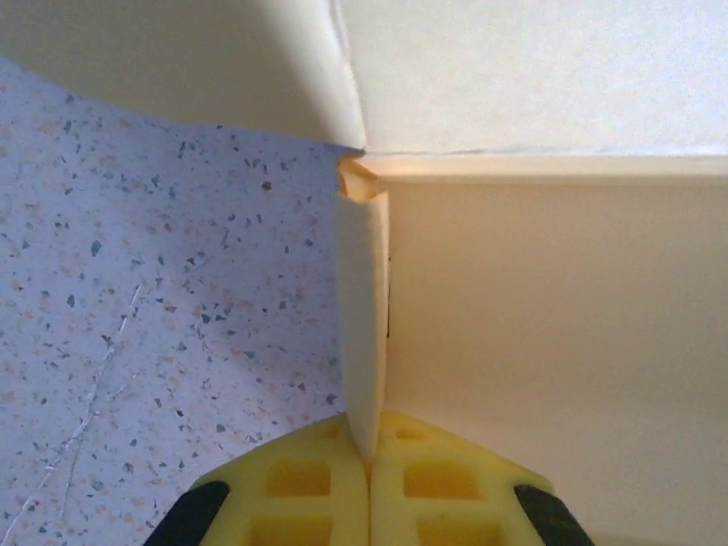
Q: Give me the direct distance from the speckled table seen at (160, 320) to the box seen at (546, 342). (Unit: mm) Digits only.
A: 101
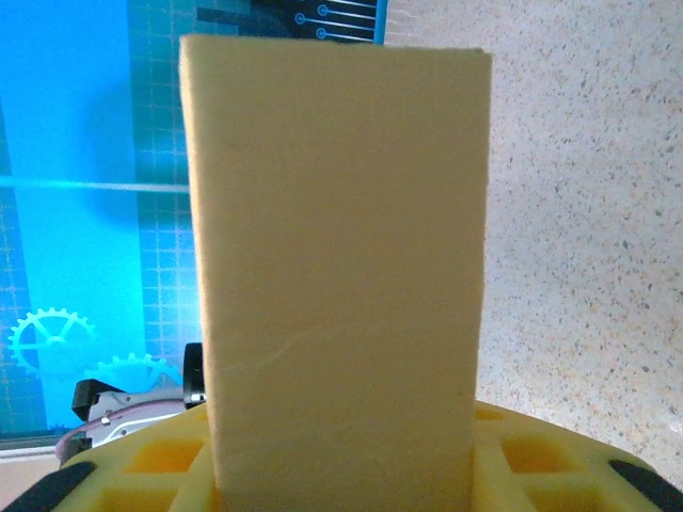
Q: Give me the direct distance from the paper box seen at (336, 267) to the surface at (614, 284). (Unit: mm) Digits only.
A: 269
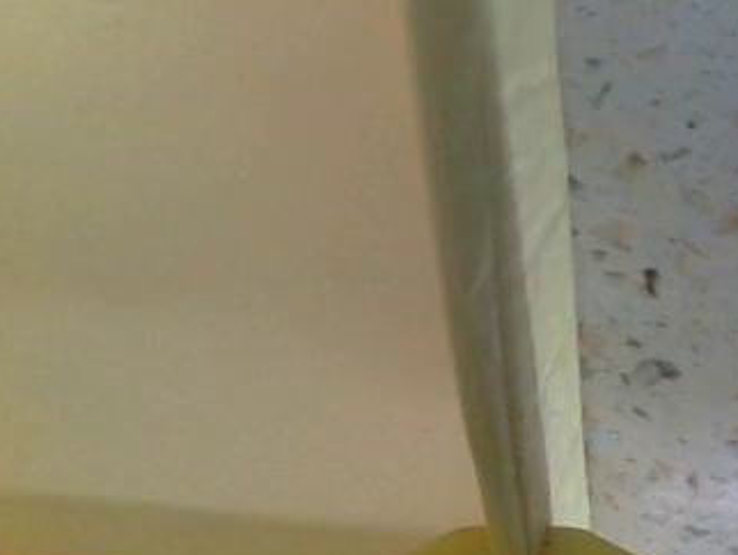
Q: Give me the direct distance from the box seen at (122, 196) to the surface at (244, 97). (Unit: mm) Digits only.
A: 22
